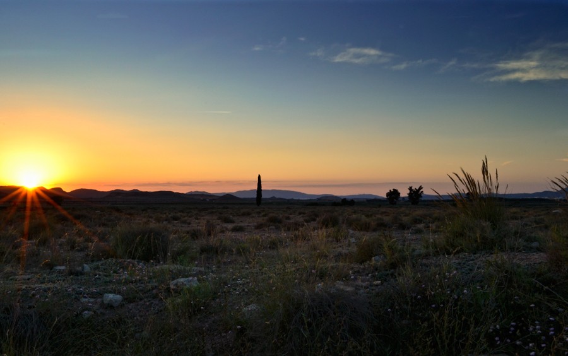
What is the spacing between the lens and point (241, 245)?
436 inches

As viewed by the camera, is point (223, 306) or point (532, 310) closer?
point (532, 310)

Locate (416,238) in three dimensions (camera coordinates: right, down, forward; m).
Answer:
(4.21, 1.94, 12.40)

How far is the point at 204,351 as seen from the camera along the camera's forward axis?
419 centimetres

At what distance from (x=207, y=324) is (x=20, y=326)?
6.93ft

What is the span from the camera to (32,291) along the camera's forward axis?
558cm

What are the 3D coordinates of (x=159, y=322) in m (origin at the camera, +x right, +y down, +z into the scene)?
(-1.50, 1.73, 4.68)

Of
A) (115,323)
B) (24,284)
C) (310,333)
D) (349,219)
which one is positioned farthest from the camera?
(349,219)

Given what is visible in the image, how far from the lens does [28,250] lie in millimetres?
10070

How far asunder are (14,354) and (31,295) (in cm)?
179

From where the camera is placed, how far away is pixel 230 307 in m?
4.97

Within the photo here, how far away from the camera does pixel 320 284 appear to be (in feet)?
16.0

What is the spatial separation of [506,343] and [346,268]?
2622mm

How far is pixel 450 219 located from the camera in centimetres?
884

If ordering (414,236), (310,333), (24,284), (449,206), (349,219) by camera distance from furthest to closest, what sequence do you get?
(349,219) → (414,236) → (449,206) → (24,284) → (310,333)

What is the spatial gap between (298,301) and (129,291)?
2.98m

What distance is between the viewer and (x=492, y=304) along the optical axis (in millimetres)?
4254

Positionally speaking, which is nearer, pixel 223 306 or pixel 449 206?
pixel 223 306

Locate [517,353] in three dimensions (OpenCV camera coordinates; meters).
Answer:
(1.96, 1.48, 3.28)

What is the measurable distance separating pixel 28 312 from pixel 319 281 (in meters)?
3.64

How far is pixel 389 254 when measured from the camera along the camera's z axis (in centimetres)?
642

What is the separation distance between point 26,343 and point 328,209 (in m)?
34.6

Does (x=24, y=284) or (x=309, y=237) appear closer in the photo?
(x=24, y=284)
